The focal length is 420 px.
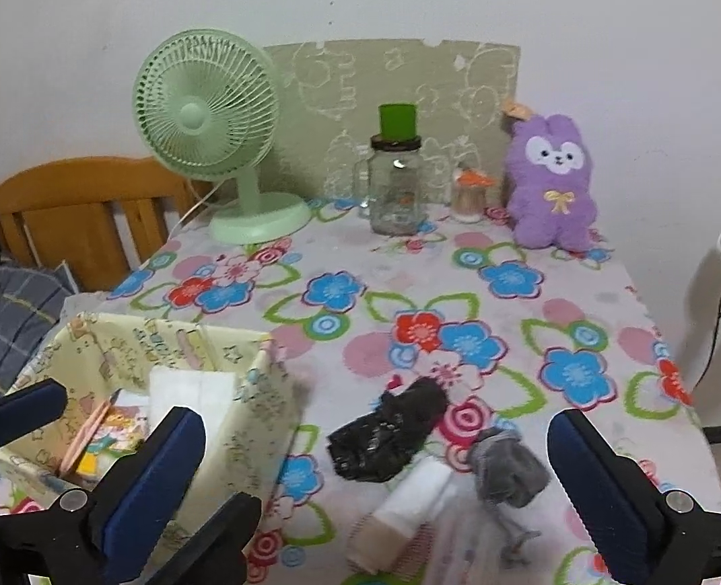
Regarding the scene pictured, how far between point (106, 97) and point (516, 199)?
2.726 feet

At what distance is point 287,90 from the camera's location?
648 mm

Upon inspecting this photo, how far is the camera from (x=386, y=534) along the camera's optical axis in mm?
235

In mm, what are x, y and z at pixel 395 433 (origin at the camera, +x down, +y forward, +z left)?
(100, 281, -24)

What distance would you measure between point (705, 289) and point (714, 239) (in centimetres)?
12.0

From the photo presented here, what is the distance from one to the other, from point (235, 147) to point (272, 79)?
10.1 cm

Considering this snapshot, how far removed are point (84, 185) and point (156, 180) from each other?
0.768 ft

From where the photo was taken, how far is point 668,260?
659mm

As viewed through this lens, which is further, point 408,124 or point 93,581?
point 408,124

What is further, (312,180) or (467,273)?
(312,180)

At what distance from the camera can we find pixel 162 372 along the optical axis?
294 millimetres

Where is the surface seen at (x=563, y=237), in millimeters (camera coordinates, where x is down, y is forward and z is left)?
(-79, 539, -289)

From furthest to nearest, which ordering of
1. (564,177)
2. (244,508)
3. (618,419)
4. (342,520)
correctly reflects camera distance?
(564,177), (618,419), (342,520), (244,508)

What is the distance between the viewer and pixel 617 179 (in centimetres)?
60.8

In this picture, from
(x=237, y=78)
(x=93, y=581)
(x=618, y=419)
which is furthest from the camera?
(x=237, y=78)

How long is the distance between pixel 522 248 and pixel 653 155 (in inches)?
13.10

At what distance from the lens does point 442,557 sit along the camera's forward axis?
0.686 ft

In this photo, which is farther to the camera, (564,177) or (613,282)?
(564,177)

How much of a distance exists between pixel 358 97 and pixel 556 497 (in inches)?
24.74

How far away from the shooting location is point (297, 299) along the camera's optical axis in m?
0.481

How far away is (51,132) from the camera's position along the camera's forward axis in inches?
29.76

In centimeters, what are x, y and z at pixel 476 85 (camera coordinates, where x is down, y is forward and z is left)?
(-33.2, 58.7, -18.4)

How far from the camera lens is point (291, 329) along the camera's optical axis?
17.17 inches
